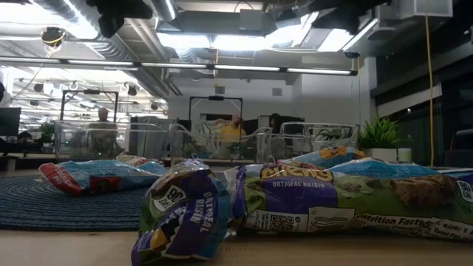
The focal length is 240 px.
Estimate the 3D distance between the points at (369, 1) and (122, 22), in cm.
47.8
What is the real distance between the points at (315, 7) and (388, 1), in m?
0.14
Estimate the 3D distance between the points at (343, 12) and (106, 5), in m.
0.46
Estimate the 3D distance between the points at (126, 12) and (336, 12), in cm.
41.2
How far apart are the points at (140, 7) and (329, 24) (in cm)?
37.1
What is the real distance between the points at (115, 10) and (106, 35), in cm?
7.6
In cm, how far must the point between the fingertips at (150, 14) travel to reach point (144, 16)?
1.1
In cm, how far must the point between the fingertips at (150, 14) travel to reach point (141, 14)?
1.4
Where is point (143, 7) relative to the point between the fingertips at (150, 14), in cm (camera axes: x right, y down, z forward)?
-0.8, -0.7, -1.0
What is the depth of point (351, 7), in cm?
48.3
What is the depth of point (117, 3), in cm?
39.4
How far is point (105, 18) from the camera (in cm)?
45.8
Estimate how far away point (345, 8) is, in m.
0.51
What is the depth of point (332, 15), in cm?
50.7
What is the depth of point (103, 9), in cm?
42.2
